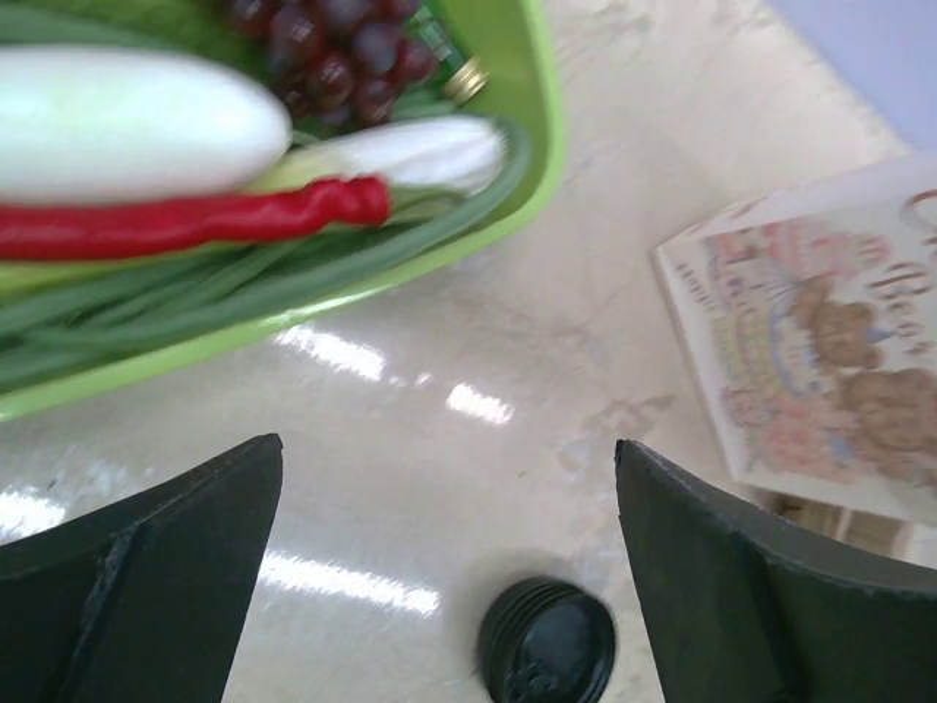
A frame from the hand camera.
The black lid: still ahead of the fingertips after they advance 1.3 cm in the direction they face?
Yes.

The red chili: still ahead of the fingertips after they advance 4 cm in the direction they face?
Yes.

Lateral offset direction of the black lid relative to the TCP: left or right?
Right.

